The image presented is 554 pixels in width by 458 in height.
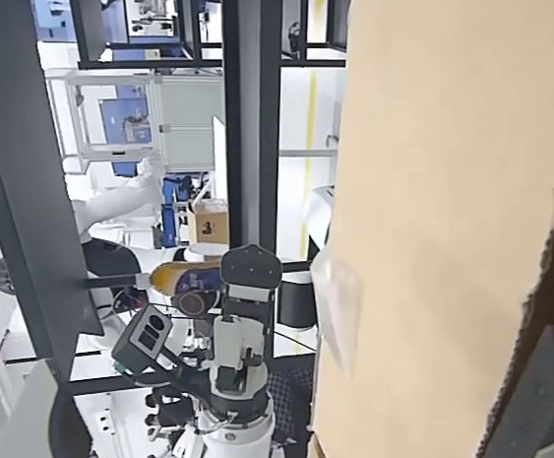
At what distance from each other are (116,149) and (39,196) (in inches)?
149.28

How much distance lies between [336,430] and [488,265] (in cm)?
14.5

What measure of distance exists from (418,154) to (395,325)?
0.190ft

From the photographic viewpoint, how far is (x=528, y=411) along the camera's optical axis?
0.077m

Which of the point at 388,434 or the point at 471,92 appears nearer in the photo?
the point at 471,92

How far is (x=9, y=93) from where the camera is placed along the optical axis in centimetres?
65.1

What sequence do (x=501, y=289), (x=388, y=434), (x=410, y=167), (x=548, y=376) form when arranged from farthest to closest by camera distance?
(x=388, y=434) > (x=410, y=167) > (x=501, y=289) > (x=548, y=376)

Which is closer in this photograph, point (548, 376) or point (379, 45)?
point (548, 376)

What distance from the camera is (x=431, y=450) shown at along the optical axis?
137 millimetres

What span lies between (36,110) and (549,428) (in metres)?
0.826

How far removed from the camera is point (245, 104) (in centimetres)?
76.1

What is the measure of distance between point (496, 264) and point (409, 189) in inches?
1.55

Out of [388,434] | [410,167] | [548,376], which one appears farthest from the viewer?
[388,434]

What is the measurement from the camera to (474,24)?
4.05 inches

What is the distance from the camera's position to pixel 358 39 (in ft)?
0.521

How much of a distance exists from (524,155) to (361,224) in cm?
8.3

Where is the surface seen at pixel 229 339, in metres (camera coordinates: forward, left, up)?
(0.412, 0.045, -0.100)

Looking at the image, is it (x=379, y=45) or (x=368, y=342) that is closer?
(x=379, y=45)

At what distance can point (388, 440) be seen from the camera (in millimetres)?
164

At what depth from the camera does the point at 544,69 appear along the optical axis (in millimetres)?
85

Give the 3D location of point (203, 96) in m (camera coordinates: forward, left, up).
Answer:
(3.489, 0.526, 0.879)

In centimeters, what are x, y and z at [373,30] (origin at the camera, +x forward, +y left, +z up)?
(14.8, -2.8, 5.7)

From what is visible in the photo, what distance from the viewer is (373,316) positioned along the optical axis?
0.559ft
